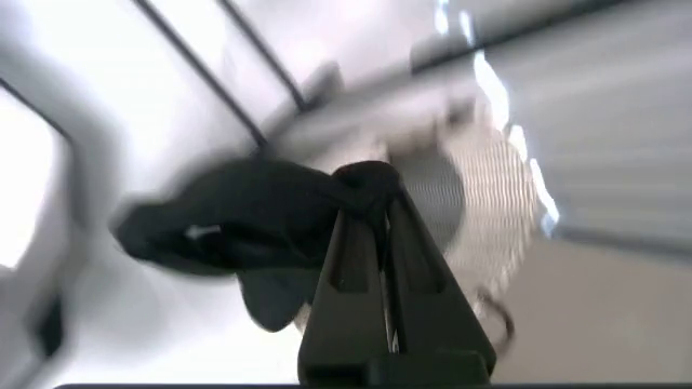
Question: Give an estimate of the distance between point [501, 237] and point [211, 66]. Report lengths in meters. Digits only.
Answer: 0.700

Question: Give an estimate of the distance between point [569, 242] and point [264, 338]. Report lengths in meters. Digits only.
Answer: 1.111

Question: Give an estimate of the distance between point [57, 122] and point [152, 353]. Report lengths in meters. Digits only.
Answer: 0.473

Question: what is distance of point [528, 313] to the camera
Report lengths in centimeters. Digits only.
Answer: 119.4

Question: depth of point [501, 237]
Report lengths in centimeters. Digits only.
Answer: 69.3

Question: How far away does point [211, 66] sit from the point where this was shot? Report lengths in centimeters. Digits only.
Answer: 75.3

